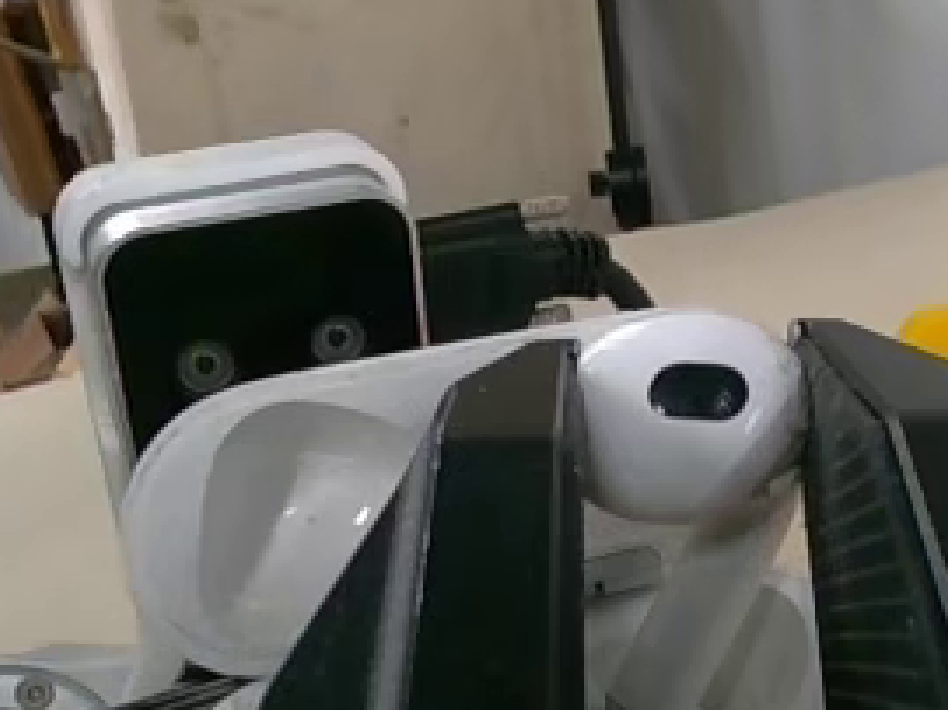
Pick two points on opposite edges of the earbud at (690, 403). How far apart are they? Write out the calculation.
Physical size ~ 1.5 cm
Endpoints: (687, 312), (695, 518)
Size in the image = sqrt((695 - 687)**2 + (518 - 312)**2) = 206 px
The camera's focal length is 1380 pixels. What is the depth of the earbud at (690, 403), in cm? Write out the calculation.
Depth = focal length * physical size / size in the image = 1380 * 1.5 / 206 = 10.0 cm
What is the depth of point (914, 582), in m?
0.068
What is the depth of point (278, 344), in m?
0.195
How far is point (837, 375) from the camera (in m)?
0.090
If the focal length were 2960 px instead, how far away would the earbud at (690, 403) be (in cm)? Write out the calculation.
Depth = focal length * physical size / size in the image = 2960 * 1.5 / 206 = 21.6 cm
